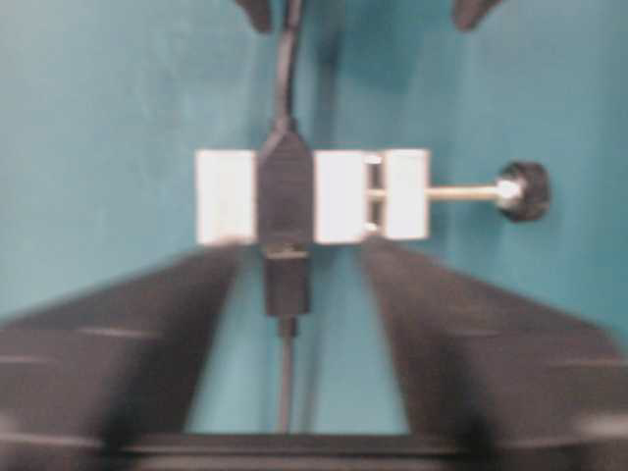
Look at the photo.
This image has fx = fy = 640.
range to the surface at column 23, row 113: 17.0 cm
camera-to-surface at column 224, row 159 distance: 15.3 cm
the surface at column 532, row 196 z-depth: 17.8 cm
